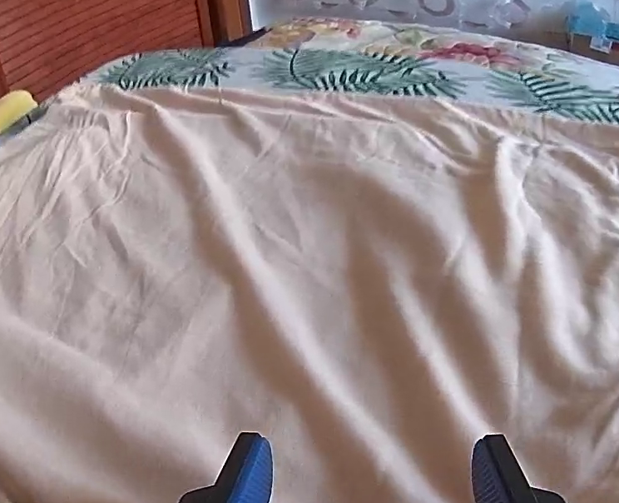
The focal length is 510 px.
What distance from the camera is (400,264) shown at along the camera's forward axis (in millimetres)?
225

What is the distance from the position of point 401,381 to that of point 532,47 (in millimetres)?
1364

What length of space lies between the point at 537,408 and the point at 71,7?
45.15 inches

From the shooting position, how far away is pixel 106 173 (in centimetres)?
34.5

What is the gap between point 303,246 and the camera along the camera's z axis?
0.252m

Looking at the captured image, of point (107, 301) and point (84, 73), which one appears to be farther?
point (84, 73)

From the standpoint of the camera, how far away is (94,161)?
0.361m

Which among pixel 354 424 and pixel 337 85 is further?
pixel 337 85

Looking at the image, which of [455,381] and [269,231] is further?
[269,231]

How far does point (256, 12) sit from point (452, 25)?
3.012 feet

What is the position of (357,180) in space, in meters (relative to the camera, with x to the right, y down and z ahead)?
(0.025, -0.039, 0.280)

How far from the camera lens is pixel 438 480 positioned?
14.3cm

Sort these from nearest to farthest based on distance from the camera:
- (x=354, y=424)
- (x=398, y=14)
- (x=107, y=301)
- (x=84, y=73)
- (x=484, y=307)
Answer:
(x=354, y=424), (x=484, y=307), (x=107, y=301), (x=84, y=73), (x=398, y=14)

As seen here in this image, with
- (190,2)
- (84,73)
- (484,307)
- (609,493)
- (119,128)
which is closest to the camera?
(609,493)

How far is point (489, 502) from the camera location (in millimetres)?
93

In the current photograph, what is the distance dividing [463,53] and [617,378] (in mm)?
1220

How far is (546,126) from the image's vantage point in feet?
1.025

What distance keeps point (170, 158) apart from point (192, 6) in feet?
3.769

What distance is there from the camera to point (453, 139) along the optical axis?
0.312 meters

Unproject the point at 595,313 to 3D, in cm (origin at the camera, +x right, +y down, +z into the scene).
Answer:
(11.7, 2.3, 18.9)

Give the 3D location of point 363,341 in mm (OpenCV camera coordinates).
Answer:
(21, 34, 196)

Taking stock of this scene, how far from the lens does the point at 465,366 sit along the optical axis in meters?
0.177

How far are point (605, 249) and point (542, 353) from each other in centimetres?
7.9
